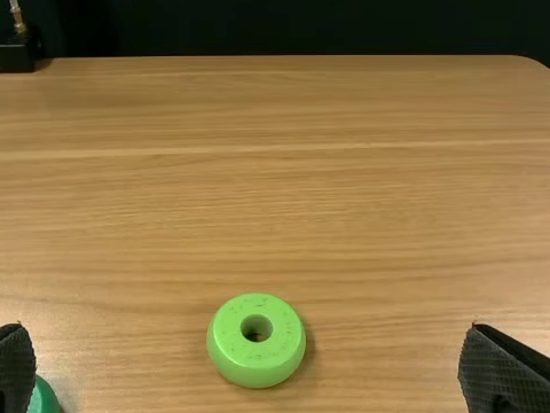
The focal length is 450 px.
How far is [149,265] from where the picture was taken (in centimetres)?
29.8

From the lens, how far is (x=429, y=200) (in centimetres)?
37.5

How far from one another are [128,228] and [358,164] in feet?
0.69

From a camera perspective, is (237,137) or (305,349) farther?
(237,137)

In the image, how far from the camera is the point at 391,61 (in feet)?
1.99

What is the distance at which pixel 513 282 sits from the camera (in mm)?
311

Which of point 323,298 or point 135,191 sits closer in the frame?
point 323,298

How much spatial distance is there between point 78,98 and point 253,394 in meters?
0.39

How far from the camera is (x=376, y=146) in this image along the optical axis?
43.6cm

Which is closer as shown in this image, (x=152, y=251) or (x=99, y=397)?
(x=99, y=397)

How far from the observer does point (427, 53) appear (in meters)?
0.77

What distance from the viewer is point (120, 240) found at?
12.37 inches

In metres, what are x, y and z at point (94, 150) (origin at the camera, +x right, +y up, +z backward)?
(-0.167, 0.051, -0.398)

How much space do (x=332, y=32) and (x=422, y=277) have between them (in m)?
0.53

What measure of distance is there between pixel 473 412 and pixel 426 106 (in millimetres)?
462

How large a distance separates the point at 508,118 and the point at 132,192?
1.324 ft

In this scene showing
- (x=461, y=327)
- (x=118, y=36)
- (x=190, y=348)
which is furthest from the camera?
(x=118, y=36)

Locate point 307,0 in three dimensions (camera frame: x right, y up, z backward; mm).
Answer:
(51, 323, -686)

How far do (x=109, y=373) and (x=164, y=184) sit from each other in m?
0.17

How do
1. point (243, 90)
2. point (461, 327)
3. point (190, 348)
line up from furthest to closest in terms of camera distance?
1. point (243, 90)
2. point (461, 327)
3. point (190, 348)

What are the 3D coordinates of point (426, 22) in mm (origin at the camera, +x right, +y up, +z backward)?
(249, 304, -733)

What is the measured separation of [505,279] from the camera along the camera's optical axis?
0.31 m

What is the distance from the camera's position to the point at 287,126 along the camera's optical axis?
17.85 inches
